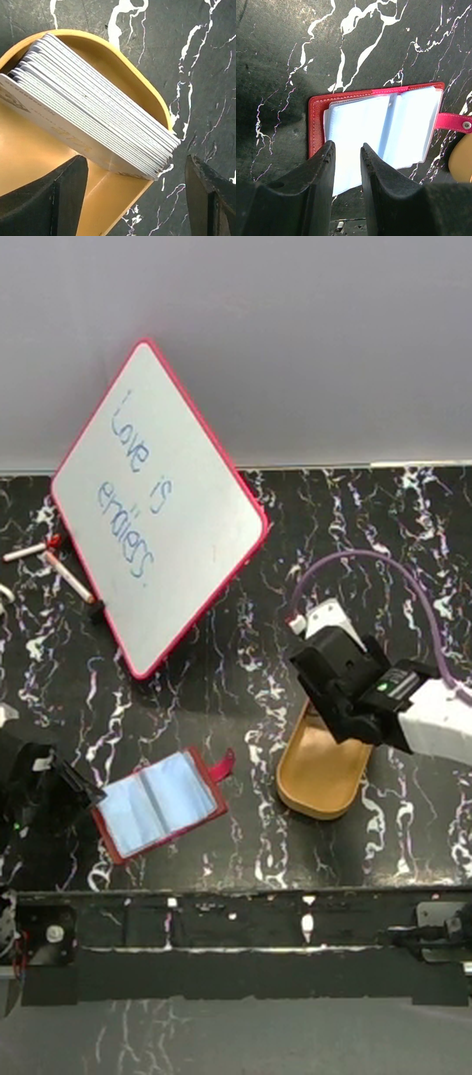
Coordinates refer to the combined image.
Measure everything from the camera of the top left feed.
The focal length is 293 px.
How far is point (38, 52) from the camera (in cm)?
11.7
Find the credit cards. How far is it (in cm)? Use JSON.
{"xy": [92, 115], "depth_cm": 12.8}
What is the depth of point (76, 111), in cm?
12.6
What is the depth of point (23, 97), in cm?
12.7
